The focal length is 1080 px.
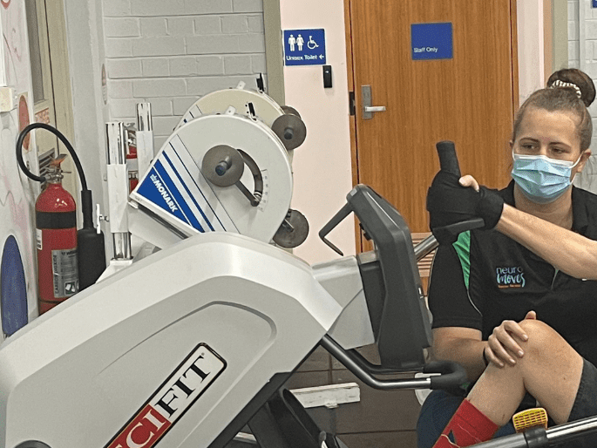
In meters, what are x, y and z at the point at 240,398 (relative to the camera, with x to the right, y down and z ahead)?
(-0.10, 0.29, 1.79)

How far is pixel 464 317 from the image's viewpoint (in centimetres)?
273

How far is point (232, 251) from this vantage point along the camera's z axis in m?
1.79

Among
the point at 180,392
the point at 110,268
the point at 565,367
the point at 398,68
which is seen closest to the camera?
the point at 180,392

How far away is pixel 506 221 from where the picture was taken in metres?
2.51

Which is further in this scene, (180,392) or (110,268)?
(110,268)

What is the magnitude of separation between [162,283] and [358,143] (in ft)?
16.6

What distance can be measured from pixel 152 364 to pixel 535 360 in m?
0.95

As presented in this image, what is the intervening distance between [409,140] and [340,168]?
475mm

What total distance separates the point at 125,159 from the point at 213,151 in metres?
0.72

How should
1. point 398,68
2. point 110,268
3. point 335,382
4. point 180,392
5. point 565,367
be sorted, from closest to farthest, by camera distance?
point 180,392 → point 565,367 → point 110,268 → point 335,382 → point 398,68

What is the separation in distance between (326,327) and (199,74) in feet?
12.9

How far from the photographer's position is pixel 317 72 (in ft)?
22.0

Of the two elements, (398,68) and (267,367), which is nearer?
(267,367)

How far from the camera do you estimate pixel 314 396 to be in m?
4.51

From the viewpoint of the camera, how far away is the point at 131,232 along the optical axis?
10.3 feet

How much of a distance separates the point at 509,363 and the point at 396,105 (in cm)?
446

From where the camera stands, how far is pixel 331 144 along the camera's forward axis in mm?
6799

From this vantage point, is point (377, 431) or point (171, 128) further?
point (171, 128)

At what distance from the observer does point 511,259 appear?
272 centimetres

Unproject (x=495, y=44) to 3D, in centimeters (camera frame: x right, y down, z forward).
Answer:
(120, -109, 658)

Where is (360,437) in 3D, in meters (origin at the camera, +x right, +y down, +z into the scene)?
(0.23, 0.80, 4.01)

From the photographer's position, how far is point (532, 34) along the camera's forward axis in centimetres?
668
